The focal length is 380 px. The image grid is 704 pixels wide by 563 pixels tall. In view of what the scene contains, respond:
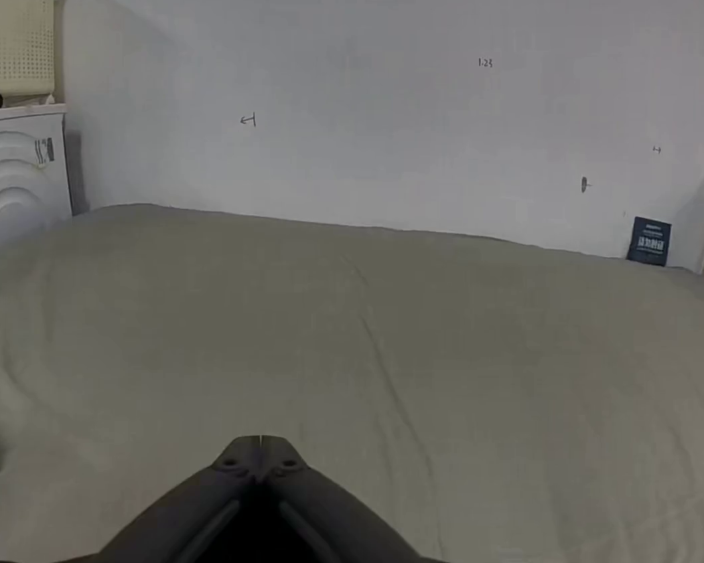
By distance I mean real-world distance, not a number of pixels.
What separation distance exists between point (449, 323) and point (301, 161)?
0.675 metres

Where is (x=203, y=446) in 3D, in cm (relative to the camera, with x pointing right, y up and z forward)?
(-11.5, -13.7, 27.4)

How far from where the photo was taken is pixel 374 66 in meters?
0.899

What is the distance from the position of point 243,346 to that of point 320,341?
0.297 feet

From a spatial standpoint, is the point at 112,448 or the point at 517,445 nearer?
the point at 112,448

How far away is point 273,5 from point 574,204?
99.9cm

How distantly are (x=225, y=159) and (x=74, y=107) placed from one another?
0.608 metres

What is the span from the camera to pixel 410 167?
3.253 ft

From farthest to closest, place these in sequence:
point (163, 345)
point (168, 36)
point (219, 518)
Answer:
point (168, 36), point (163, 345), point (219, 518)

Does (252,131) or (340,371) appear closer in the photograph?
(340,371)

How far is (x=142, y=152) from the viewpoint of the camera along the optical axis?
1012 millimetres

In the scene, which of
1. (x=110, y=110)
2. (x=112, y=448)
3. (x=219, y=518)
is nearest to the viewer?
(x=219, y=518)

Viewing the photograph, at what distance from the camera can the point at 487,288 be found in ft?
2.140

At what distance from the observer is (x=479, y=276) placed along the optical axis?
0.704 m

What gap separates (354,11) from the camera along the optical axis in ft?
2.759

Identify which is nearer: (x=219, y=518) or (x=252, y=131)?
(x=219, y=518)

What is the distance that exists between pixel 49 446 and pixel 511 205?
1102mm

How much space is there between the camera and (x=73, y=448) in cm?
23.5

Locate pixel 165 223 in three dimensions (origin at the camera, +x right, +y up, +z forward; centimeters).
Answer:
(-45.1, 14.3, 84.4)

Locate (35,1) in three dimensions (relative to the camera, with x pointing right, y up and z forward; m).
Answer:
(-0.906, 0.885, 0.657)

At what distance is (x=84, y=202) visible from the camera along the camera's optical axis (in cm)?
108.6

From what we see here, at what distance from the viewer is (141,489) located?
223 mm

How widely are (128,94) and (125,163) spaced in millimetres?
228
